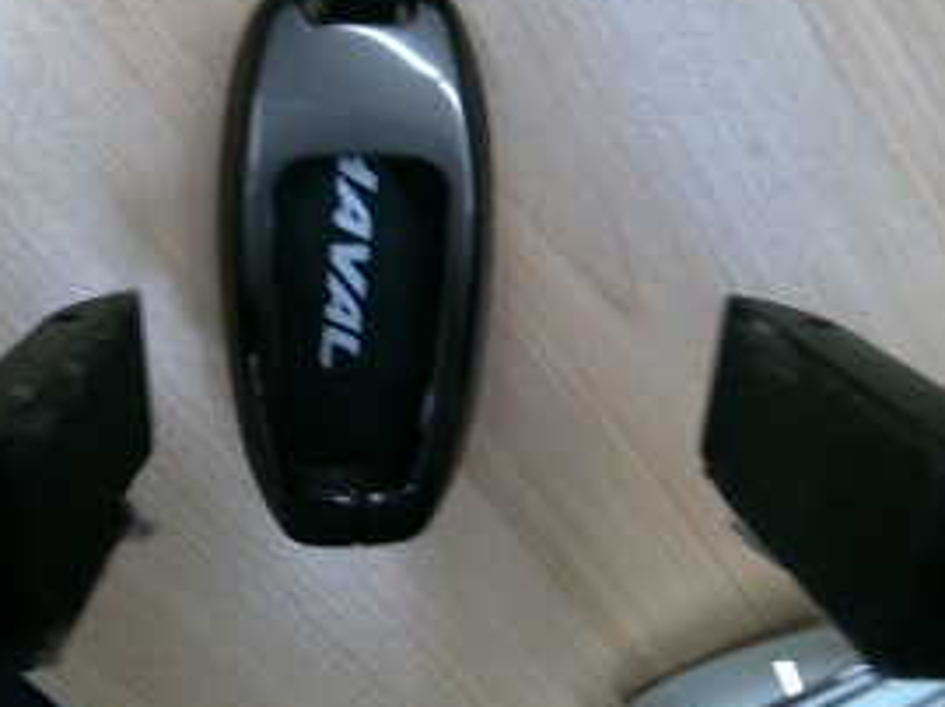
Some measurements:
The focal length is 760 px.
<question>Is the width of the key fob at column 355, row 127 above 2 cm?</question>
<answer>Yes</answer>
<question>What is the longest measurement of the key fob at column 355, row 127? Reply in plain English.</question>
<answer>From one end to the other, the key fob at column 355, row 127 is roughly 7.9 cm.</answer>
